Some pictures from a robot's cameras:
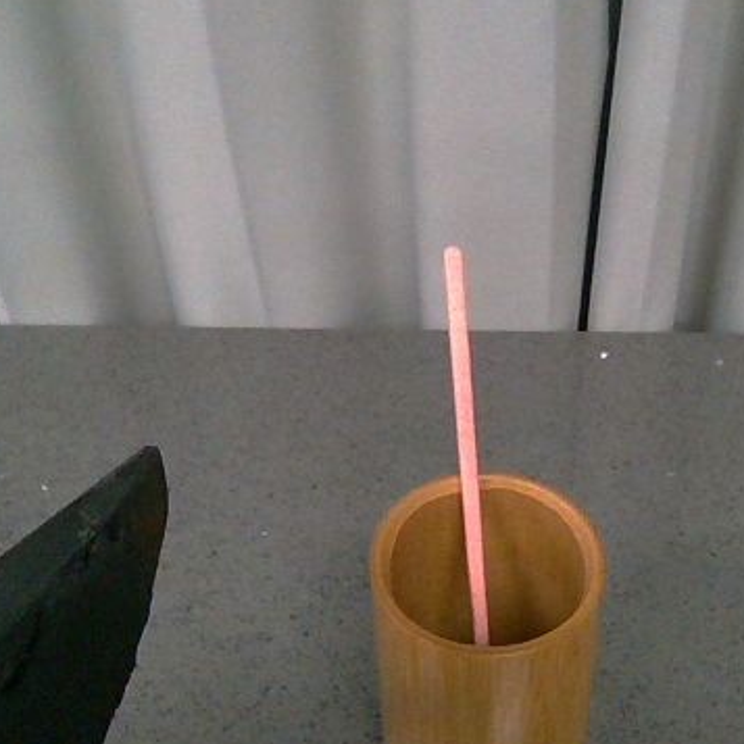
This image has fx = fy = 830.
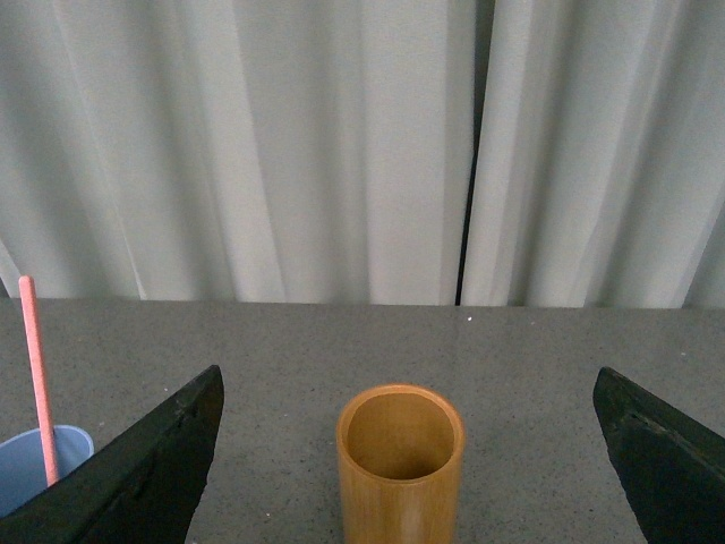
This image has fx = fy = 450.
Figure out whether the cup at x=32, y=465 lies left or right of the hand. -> Left.
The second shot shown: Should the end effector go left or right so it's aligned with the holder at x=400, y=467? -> Right.
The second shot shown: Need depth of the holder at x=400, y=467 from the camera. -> 33.7 centimeters.
